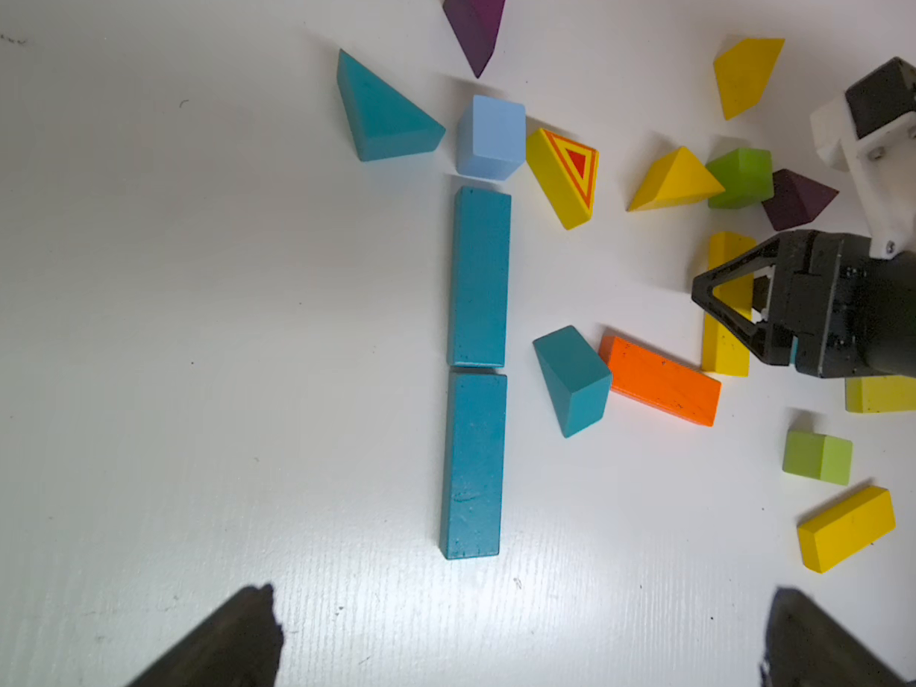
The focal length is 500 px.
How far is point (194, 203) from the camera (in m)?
0.229
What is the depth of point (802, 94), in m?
0.392
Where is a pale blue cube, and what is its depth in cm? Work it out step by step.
Pixel: (495, 122)
Edge pixels: (457, 138), (525, 138)
Apparent size = 525 - 457 = 68 px
Physical size ≈ 3.5 cm
Distance from the camera = focal length × physical size / apparent size = 500 × 3.5 / 68 = 25.7 cm
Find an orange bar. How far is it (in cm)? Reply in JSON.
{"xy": [650, 377], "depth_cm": 31.0}
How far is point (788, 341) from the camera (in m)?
0.263
